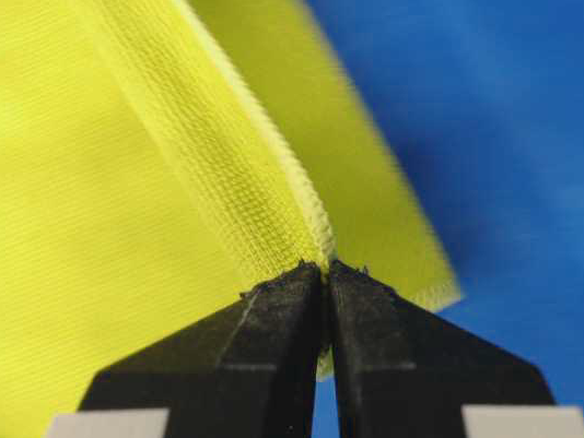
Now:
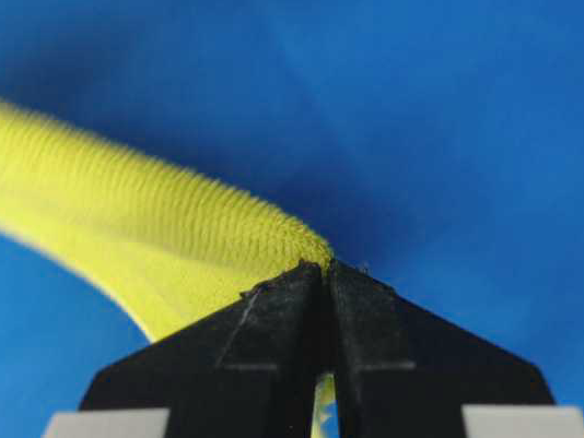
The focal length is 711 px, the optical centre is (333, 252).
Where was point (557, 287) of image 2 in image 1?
out of view
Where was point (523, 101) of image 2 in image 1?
out of view
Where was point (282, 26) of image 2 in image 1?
out of view
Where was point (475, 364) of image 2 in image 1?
on the gripper
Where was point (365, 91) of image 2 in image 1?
out of view
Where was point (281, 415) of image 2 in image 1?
on the gripper
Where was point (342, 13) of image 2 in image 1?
out of view
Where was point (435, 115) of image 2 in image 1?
out of view
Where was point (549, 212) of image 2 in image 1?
out of view
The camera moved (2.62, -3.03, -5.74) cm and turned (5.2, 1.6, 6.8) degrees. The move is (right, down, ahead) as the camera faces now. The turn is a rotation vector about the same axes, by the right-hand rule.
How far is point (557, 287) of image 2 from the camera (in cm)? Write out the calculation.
In image 1: out of view, so can't triangulate
Depth ≈ 30.4 cm
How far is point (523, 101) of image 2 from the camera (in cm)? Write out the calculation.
In image 1: out of view, so can't triangulate
Depth ≈ 32.4 cm
